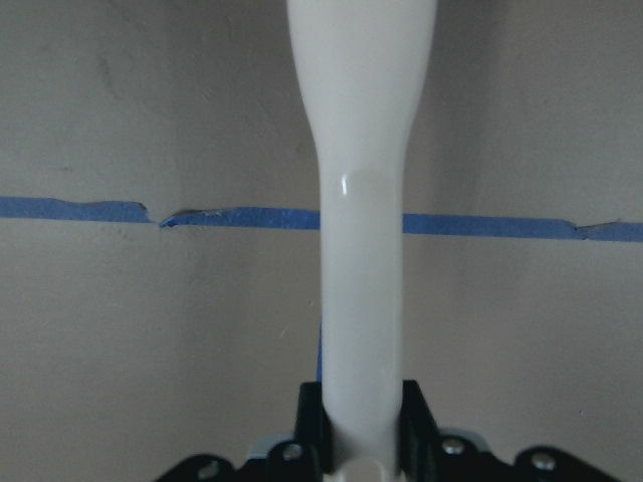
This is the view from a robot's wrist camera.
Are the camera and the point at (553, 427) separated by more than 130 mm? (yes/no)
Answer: yes
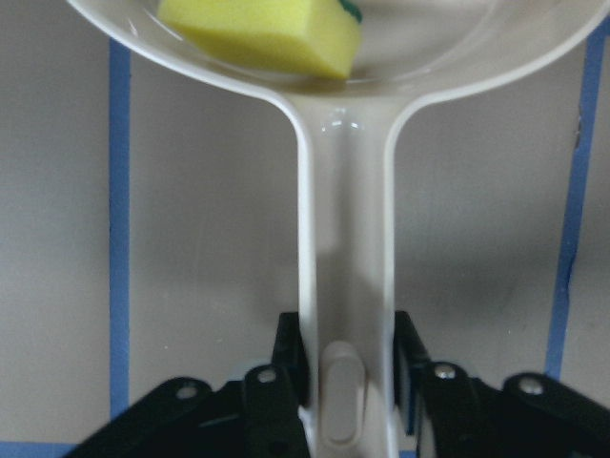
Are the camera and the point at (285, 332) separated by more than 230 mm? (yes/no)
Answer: no
